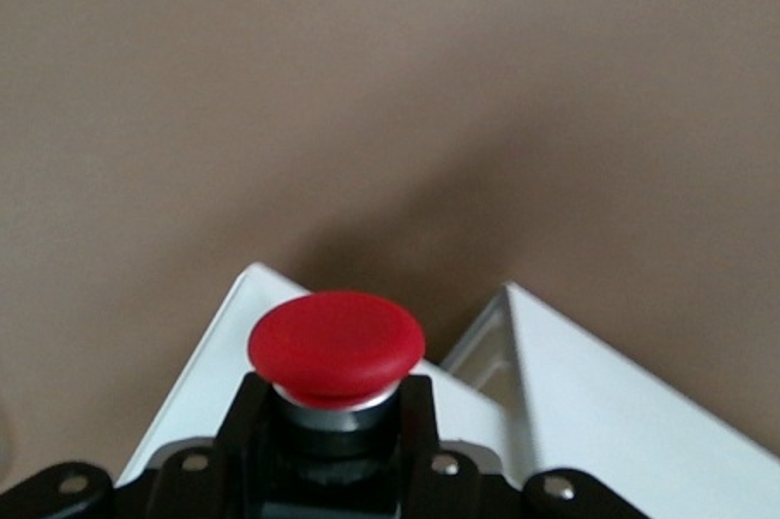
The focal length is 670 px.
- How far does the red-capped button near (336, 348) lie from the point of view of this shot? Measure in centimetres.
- About 14.0 centimetres from the camera.
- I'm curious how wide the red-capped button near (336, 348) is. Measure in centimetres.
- 3.8 centimetres wide.
